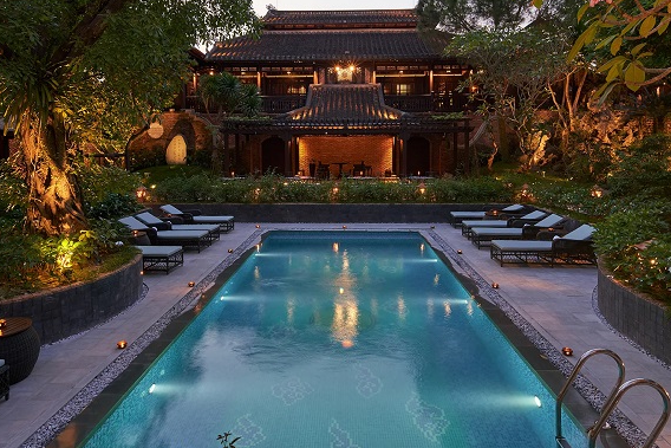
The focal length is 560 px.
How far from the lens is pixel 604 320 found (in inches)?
334

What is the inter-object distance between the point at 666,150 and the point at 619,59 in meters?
21.8

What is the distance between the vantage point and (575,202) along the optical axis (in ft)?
59.1

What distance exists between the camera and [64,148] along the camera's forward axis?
9132mm

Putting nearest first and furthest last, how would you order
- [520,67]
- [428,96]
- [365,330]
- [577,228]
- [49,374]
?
[49,374], [365,330], [577,228], [520,67], [428,96]

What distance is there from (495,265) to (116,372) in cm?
888

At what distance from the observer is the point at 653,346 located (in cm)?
690

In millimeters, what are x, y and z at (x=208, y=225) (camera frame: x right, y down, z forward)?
(-3911, 38, 17053)

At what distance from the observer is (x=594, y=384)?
20.2 feet

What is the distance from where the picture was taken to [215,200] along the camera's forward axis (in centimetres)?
2092

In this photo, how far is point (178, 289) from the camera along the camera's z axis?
35.0 ft

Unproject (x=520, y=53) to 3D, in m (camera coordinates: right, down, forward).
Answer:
(8.77, -8.07, 26.44)

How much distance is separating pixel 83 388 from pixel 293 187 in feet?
49.9

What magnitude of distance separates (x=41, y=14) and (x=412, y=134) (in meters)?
23.8

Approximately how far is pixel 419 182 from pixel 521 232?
8.16m

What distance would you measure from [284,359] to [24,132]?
535 cm

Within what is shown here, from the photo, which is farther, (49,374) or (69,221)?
(69,221)

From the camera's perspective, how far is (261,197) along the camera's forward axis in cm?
2069

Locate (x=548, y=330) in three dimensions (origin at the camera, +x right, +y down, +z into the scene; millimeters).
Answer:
(3095, 1545, 8096)

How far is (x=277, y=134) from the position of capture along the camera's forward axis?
1143 inches

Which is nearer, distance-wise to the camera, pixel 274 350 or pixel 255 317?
pixel 274 350

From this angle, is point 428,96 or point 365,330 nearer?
point 365,330

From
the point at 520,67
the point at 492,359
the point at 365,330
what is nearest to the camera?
the point at 492,359
